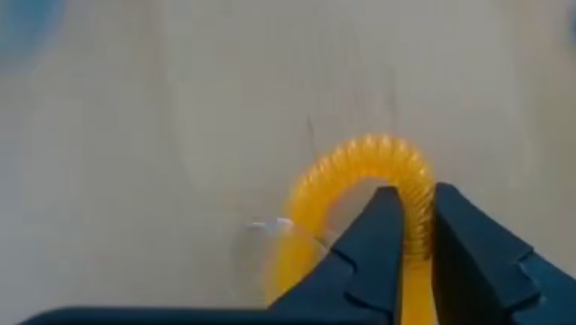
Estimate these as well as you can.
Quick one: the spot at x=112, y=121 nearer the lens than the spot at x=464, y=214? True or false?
false

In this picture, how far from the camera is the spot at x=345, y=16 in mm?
About 139 mm.

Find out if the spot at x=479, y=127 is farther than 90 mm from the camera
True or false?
true

